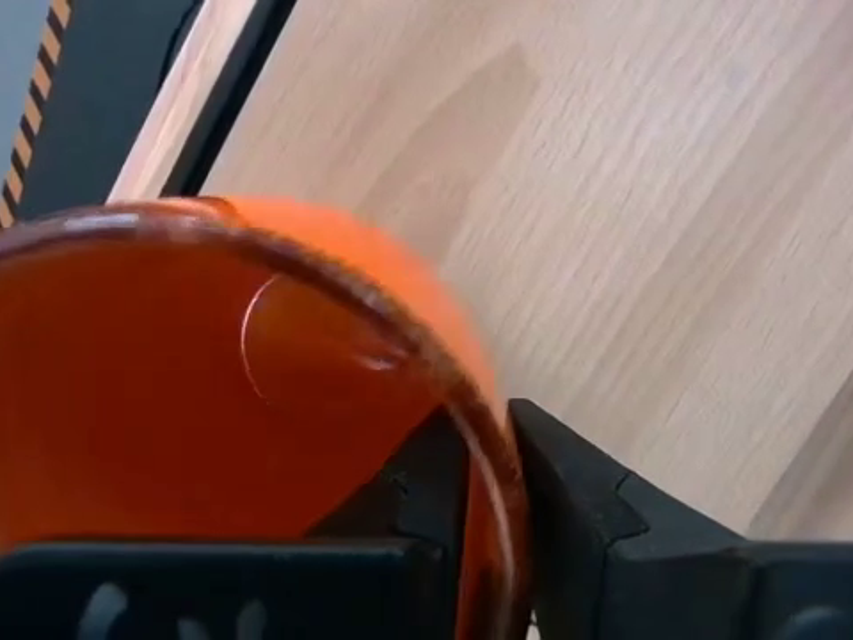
Relative to where the gripper currently aims, the wooden board near 676,176 lies 57 millimeters to the right and 39 millimeters up.
Along where the gripper points, the separation between its tips and the wooden board near 676,176 is 74 millimeters.
